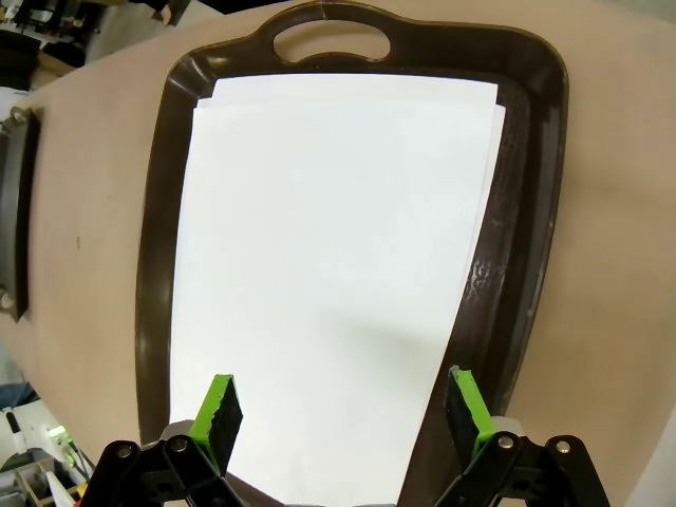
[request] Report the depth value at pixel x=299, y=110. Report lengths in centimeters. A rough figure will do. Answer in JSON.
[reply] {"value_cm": 24}
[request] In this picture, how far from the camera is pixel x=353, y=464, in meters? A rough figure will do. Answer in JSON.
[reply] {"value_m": 0.24}
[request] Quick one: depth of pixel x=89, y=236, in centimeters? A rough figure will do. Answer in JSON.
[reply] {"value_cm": 38}
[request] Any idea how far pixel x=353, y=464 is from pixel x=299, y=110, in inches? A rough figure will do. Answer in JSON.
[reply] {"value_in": 10}
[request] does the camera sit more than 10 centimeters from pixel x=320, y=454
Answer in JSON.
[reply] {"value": true}
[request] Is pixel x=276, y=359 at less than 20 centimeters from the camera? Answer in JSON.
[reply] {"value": false}
